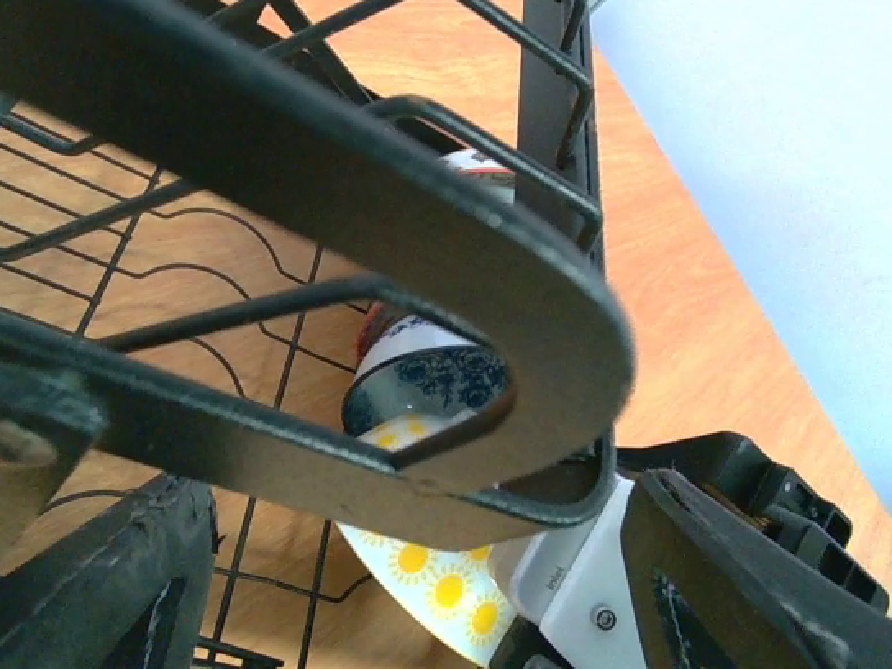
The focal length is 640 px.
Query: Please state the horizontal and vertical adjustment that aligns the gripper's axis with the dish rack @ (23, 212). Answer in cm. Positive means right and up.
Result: -17.3, -2.3
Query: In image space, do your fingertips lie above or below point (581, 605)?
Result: above
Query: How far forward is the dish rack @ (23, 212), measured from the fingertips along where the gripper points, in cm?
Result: 18.6
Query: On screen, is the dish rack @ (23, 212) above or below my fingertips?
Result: above
